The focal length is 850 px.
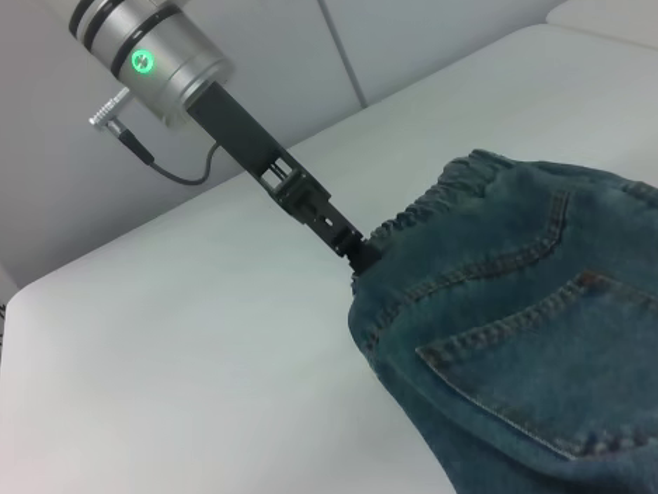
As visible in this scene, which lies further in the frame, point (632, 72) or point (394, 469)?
point (632, 72)

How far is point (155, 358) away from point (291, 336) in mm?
111

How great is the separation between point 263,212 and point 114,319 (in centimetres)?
15.5

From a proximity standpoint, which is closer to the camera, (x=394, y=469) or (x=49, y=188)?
(x=394, y=469)

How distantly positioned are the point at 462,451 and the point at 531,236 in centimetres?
15.6

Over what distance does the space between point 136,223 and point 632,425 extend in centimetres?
58.4

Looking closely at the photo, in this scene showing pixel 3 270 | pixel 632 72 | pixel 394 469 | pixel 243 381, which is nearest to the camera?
pixel 394 469

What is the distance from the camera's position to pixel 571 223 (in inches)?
19.64

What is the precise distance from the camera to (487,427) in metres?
0.40

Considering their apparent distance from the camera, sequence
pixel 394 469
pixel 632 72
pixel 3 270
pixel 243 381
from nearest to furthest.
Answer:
pixel 394 469 < pixel 243 381 < pixel 632 72 < pixel 3 270

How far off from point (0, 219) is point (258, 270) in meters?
0.31

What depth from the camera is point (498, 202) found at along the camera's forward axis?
53.6 cm

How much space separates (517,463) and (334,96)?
0.52 metres

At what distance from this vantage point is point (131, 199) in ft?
2.74

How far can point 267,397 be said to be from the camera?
0.51 metres

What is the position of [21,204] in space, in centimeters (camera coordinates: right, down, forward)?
(-29.2, -4.1, 81.0)

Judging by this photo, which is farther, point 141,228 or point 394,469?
point 141,228

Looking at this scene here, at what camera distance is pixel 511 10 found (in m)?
0.85

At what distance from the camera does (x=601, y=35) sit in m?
0.77

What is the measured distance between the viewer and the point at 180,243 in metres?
0.76

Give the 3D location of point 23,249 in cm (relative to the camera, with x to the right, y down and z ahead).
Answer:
(-29.8, 0.2, 83.3)

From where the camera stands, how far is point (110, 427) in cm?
55.6

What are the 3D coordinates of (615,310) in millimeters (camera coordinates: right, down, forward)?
(146, 32, 438)
